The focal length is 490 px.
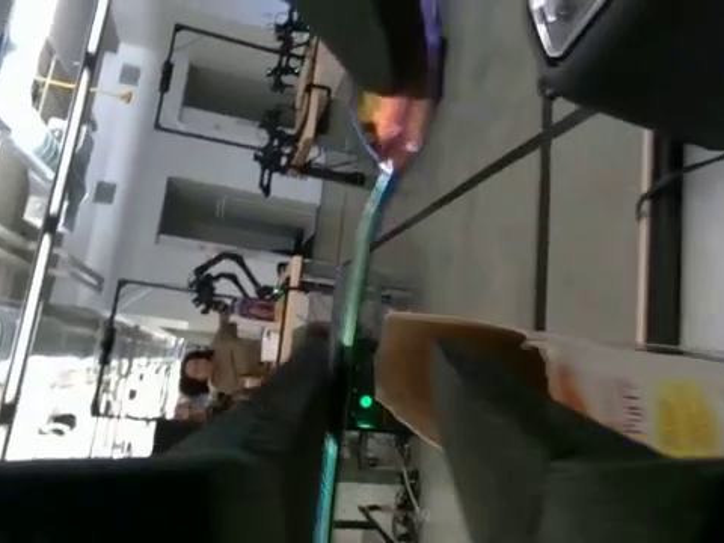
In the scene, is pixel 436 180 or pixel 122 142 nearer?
pixel 436 180

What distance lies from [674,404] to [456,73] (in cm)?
305.5

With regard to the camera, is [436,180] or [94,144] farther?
[94,144]

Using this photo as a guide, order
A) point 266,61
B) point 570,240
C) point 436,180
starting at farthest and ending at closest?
1. point 266,61
2. point 436,180
3. point 570,240

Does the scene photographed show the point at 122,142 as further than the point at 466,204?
Yes

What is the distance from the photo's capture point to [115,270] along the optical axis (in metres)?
4.28

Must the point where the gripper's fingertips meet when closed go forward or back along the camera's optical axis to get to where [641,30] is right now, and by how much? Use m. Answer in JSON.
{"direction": "forward", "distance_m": 0.182}

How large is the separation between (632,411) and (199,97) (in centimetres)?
444.8

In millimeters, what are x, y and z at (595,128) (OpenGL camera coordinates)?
(797, 489, -1713)

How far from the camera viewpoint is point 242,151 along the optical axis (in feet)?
14.53

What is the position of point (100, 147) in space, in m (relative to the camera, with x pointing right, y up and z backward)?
(-2.300, 1.092, -4.162)

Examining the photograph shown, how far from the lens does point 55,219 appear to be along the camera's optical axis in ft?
12.99

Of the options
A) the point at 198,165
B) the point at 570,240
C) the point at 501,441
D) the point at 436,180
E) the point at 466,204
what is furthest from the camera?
the point at 198,165

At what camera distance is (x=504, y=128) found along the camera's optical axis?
229.3cm

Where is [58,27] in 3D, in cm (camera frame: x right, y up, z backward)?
(-249.2, 199.6, -385.8)

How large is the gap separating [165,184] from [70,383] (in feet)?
6.22

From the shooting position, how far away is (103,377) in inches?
159.38

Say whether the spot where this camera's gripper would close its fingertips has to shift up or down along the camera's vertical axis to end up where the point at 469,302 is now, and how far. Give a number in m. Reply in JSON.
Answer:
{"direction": "down", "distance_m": 0.127}

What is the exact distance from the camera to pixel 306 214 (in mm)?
4724

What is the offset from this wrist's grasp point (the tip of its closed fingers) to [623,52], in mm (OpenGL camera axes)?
(154, 153, -194)

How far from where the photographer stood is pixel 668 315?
418 millimetres

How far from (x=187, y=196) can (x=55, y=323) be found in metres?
1.58

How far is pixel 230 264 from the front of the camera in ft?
14.35

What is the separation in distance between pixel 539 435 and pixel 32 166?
471.6cm

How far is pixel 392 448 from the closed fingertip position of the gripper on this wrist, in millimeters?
2965

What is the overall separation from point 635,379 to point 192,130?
14.644 ft

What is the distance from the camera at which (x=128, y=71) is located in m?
4.16
